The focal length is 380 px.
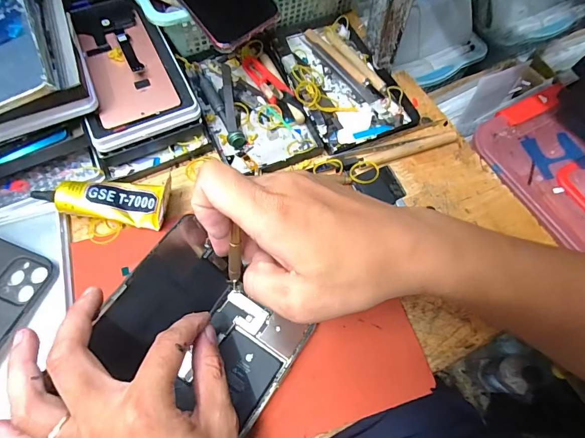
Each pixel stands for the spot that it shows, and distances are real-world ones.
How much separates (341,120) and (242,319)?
0.228 meters

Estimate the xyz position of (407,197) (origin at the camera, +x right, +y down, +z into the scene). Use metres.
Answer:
(0.110, -0.020, 0.364)

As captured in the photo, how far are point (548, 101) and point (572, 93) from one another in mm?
42

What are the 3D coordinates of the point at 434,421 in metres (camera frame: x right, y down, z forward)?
(0.158, 0.225, 0.423)

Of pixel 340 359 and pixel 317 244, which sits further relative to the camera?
pixel 340 359

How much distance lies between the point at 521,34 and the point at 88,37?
60.3 cm

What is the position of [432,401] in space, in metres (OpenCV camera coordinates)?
(0.161, 0.210, 0.438)

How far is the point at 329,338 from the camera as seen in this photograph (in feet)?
0.988

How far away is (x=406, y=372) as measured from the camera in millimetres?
291

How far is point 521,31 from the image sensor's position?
595 millimetres

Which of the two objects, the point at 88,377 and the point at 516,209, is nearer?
the point at 88,377

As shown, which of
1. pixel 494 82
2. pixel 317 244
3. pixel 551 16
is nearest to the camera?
pixel 317 244

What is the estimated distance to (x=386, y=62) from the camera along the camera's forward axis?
43.0 centimetres

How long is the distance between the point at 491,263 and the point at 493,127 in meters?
0.285

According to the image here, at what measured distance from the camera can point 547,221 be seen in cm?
38.7

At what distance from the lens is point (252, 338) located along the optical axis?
11.54 inches

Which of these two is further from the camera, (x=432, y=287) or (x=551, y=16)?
(x=551, y=16)

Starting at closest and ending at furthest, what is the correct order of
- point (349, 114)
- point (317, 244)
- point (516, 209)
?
point (317, 244) < point (516, 209) < point (349, 114)

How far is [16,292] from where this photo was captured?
0.317 meters

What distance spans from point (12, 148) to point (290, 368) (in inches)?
11.64

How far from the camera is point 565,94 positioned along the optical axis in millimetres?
413

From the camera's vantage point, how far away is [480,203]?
36.1cm

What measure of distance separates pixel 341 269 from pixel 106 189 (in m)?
0.239
